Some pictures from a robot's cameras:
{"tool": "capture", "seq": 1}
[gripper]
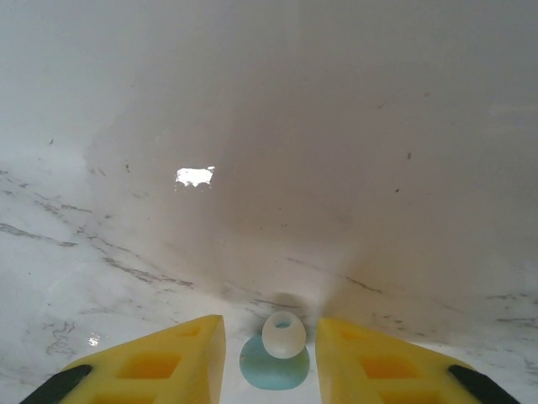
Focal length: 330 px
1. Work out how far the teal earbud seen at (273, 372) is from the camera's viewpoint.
9cm
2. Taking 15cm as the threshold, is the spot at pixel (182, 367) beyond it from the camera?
no
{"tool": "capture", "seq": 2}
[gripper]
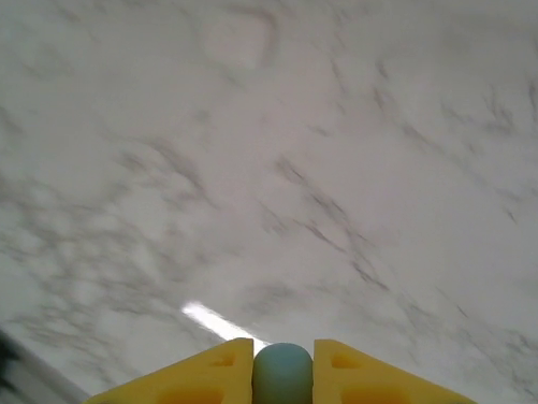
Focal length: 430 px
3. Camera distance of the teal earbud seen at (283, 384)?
8cm
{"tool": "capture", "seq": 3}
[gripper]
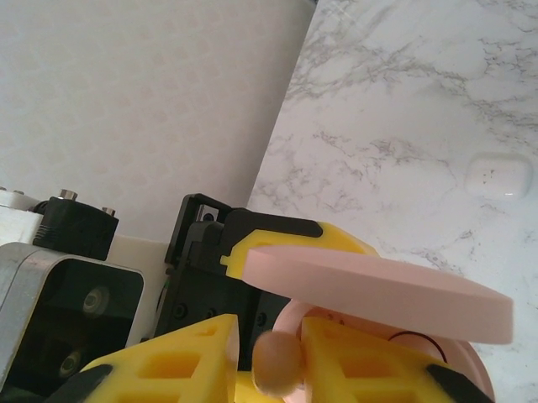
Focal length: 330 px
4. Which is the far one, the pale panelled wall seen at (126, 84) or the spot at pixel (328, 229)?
the pale panelled wall seen at (126, 84)
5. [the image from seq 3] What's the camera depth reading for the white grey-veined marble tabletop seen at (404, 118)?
48cm
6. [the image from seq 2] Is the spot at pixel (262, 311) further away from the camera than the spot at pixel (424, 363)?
yes
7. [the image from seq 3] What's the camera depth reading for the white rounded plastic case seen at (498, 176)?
34cm
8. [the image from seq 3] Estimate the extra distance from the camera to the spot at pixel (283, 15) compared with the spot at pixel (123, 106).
15cm
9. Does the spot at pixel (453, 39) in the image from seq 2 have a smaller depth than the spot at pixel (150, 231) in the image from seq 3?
yes
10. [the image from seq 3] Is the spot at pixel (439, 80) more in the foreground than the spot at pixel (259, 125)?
yes
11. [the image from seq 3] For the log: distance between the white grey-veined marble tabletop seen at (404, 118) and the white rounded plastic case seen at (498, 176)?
17cm
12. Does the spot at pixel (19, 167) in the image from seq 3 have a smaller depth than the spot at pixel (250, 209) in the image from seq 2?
no
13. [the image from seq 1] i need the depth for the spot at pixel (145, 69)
6cm
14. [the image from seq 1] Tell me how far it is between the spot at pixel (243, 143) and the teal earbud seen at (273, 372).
7cm
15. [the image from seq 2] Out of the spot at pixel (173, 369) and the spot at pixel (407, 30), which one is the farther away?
the spot at pixel (407, 30)
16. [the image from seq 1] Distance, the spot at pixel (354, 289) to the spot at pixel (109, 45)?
8cm
